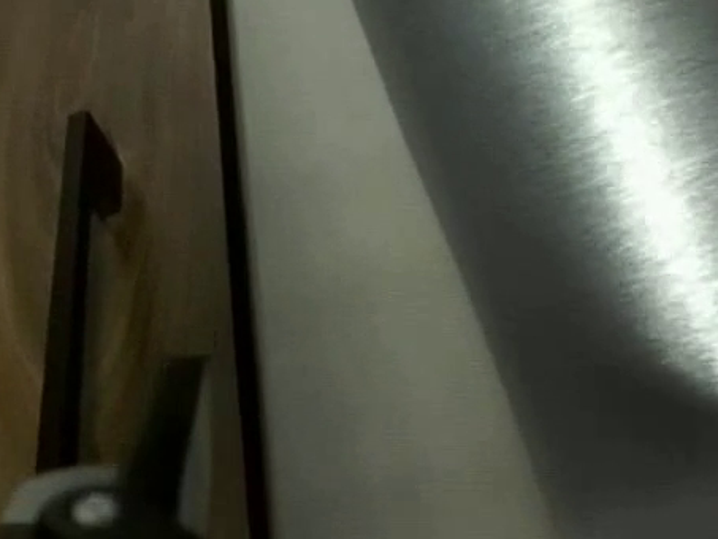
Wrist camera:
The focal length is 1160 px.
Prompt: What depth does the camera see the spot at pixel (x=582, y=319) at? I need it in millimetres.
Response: 338mm.

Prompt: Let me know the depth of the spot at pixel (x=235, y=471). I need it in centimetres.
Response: 36.7cm.

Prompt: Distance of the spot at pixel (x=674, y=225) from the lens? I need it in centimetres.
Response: 35.4cm.

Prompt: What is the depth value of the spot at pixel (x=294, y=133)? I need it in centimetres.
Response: 45.1cm.

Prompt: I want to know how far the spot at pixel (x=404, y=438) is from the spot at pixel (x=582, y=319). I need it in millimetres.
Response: 62mm.

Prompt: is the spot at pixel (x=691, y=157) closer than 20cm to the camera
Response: No.

